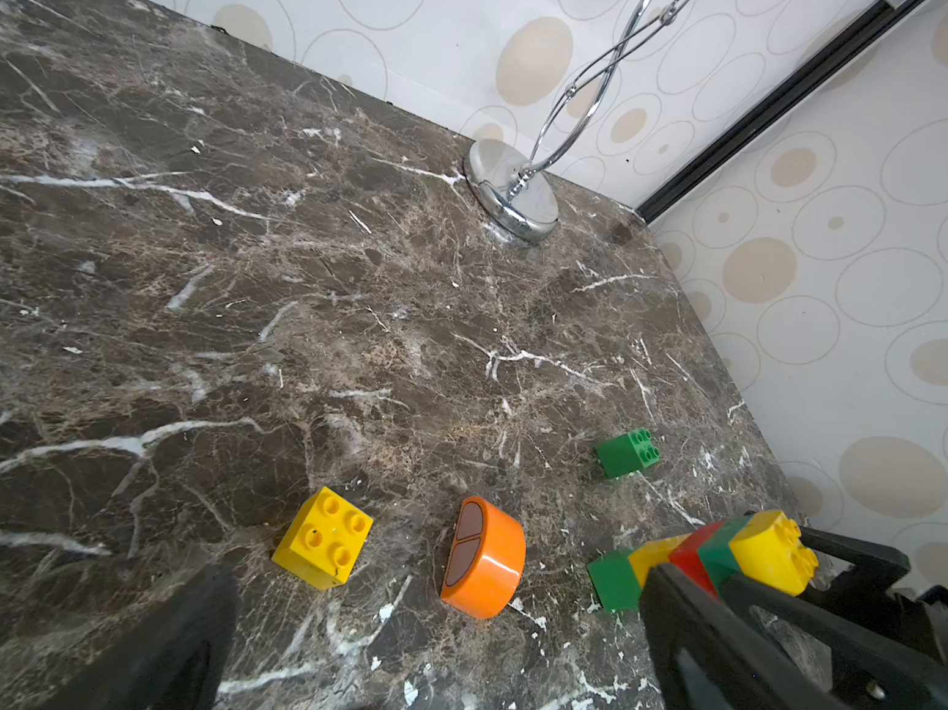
Question: How far must I translate sideways so my jaws align with the yellow brick located at <325, 537> (millimeters)?
Answer: Around 53 millimeters left.

Question: The small green brick located at <610, 570> sideways from the fingers: how far (millimeters)?
Answer: 131 millimeters right to line up with the small green brick located at <610, 570>.

